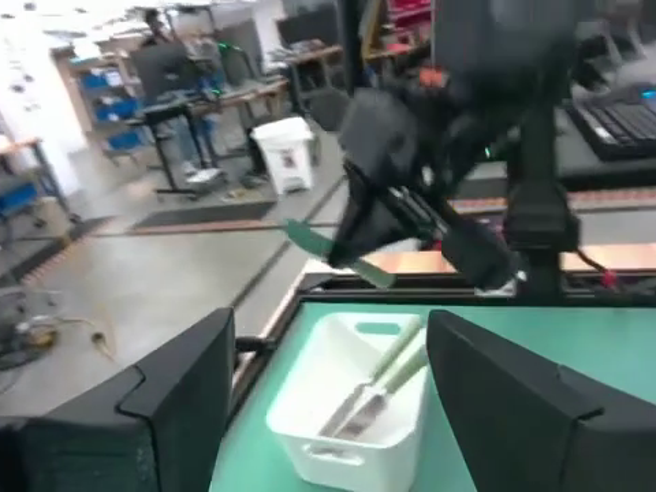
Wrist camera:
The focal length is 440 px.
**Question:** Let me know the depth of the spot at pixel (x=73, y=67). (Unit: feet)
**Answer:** About 16.9 feet

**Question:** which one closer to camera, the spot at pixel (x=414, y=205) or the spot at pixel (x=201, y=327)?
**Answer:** The spot at pixel (x=201, y=327)

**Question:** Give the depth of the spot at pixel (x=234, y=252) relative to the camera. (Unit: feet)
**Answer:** About 10.4 feet

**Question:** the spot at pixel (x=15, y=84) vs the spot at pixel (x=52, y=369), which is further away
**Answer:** The spot at pixel (x=15, y=84)

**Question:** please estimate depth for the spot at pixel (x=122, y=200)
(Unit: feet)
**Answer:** About 16.3 feet

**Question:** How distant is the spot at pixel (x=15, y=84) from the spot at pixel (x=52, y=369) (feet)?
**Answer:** About 12.9 feet

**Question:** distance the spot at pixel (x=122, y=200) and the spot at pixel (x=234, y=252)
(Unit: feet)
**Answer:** About 8.4 feet

